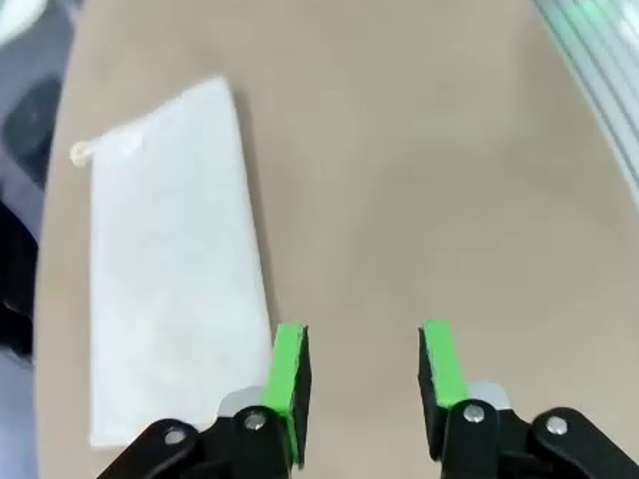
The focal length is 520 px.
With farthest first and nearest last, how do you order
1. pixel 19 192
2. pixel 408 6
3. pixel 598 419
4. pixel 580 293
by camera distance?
pixel 19 192
pixel 408 6
pixel 580 293
pixel 598 419

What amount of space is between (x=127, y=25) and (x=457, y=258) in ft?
1.845

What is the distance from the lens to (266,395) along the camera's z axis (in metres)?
0.124

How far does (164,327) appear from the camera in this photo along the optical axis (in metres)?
0.458

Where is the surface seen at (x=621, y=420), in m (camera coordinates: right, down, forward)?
(0.219, 0.138, 0.325)

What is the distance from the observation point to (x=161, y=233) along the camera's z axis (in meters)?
0.501

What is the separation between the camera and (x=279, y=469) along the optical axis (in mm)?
95

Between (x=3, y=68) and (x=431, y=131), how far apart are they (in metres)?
2.807

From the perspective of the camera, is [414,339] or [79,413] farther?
[79,413]

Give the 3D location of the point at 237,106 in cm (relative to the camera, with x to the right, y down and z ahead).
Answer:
(-8.9, -14.1, 54.2)

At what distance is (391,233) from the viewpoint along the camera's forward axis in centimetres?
43.6

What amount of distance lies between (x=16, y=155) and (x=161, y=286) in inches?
47.28

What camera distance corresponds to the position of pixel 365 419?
0.381 metres

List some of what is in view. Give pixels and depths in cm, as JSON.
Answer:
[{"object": "towel", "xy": [173, 264], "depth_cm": 48.2}]

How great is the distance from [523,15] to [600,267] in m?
0.288

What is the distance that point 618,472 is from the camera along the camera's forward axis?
0.266ft

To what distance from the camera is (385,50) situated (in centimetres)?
51.7

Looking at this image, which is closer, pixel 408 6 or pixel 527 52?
pixel 527 52
